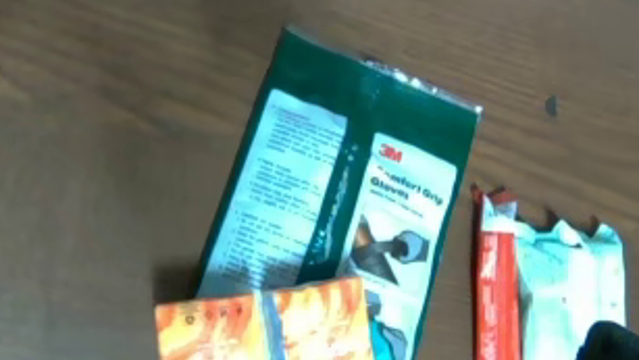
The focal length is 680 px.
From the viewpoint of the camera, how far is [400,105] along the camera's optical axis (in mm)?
439

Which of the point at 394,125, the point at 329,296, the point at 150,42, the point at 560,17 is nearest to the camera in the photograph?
the point at 329,296

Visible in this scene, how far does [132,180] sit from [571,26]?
1.110 feet

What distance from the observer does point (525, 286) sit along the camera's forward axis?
422 millimetres

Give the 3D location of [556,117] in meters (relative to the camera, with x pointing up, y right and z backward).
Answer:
(0.045, 0.166, -0.484)

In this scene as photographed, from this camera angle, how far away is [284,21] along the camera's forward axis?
430mm

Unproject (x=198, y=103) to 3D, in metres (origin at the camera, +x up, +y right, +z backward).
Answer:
(0.047, -0.073, -0.402)

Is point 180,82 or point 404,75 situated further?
point 404,75

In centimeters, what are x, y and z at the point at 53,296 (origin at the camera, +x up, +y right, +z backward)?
(-6.2, -14.2, -35.6)

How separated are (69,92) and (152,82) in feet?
0.158

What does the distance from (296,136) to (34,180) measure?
153 millimetres

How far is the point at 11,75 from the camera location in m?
0.369

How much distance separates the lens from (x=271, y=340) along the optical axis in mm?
354

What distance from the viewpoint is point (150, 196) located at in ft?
1.253

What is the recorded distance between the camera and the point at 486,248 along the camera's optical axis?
0.425 m

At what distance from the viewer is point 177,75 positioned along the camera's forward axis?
40.1 cm

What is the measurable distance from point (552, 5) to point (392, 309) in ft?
0.858

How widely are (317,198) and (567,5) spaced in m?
0.256

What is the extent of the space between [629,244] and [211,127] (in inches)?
11.70

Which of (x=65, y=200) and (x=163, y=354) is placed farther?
(x=65, y=200)

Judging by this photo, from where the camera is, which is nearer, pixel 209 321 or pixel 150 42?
pixel 209 321

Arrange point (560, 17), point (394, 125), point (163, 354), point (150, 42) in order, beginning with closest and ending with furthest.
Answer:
point (163, 354)
point (150, 42)
point (394, 125)
point (560, 17)

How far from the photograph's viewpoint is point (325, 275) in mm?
395
